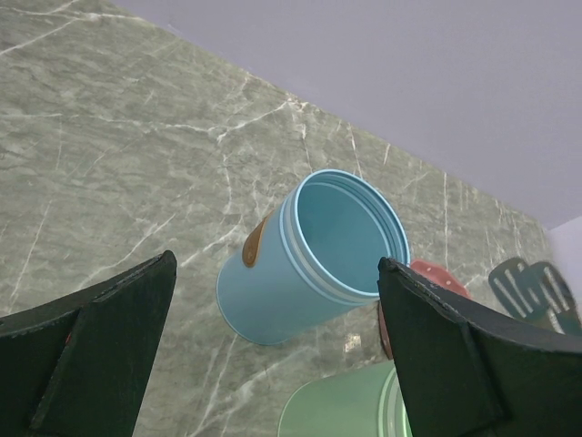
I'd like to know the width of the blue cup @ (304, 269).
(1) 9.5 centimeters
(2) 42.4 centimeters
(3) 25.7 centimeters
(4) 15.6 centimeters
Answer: 1
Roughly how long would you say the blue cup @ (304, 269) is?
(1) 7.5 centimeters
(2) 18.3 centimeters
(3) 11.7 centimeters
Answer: 2
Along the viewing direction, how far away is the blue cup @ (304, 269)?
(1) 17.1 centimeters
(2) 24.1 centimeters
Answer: 2
